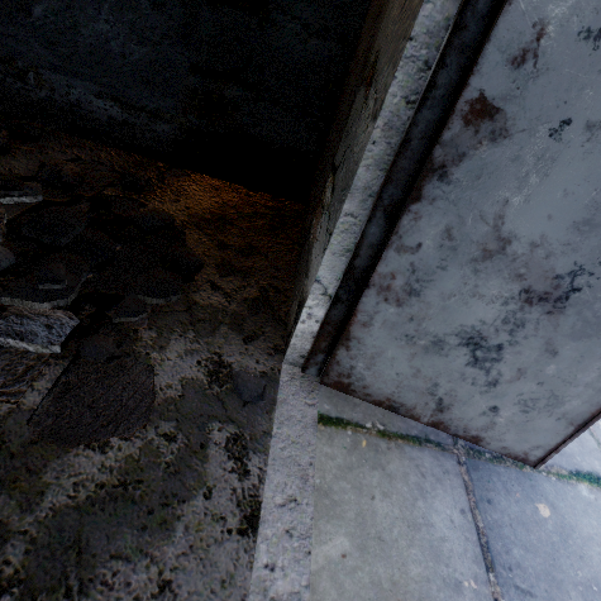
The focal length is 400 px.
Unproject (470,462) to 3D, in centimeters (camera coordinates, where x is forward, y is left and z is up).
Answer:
(210, -87, -82)

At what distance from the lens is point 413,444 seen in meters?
2.08

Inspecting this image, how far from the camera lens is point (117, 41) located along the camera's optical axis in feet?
9.10

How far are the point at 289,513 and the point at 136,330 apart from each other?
3.54 ft

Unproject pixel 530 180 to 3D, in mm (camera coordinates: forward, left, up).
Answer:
(1265, -750, 393)

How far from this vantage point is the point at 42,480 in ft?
4.74

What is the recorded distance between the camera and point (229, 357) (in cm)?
204

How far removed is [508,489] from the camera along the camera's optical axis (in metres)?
2.04

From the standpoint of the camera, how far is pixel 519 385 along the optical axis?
1.77 metres

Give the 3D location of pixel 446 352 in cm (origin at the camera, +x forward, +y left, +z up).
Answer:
(176, -64, -22)

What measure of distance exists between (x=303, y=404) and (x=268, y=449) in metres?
0.29

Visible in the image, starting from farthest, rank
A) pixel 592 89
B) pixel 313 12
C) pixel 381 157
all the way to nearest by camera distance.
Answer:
pixel 313 12, pixel 381 157, pixel 592 89

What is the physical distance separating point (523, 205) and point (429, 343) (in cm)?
69

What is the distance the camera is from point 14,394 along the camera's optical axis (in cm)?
162

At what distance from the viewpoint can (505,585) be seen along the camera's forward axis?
1706 mm

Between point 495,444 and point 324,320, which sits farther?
point 495,444

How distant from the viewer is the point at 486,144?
123 centimetres

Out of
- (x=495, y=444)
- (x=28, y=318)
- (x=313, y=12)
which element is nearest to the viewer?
(x=28, y=318)

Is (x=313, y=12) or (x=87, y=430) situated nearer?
(x=87, y=430)

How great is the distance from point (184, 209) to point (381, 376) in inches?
73.1

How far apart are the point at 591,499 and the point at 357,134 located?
2.21 meters

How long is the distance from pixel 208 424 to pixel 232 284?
0.93 meters

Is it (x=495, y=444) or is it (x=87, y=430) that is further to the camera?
(x=495, y=444)
